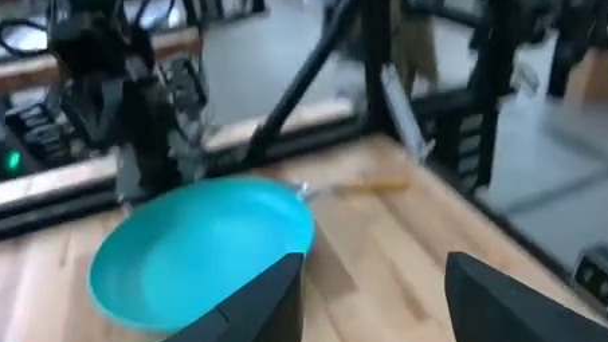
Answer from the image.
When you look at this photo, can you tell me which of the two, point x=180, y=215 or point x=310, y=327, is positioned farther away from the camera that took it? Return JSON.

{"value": "point x=180, y=215"}

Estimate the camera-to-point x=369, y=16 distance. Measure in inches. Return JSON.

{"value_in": 25.7}

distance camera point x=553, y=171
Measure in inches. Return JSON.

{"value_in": 85.7}

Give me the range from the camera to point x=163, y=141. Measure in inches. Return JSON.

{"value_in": 25.0}

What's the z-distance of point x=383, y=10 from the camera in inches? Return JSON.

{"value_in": 25.6}

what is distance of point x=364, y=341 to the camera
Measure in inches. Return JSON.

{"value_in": 15.5}

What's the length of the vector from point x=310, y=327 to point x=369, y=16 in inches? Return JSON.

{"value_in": 18.1}

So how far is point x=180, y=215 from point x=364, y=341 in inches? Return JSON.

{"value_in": 12.2}

